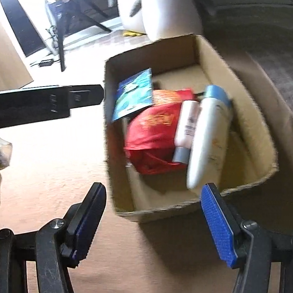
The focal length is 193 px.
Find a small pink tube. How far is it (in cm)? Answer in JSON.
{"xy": [187, 122], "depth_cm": 21.3}
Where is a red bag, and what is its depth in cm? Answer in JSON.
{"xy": [151, 132], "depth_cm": 22.2}
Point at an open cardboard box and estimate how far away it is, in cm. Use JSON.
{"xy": [161, 51], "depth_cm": 31.6}
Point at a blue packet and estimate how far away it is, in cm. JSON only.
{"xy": [134, 94], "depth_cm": 27.8}
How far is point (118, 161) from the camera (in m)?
0.232
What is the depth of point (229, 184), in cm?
21.5
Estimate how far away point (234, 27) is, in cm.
40.7
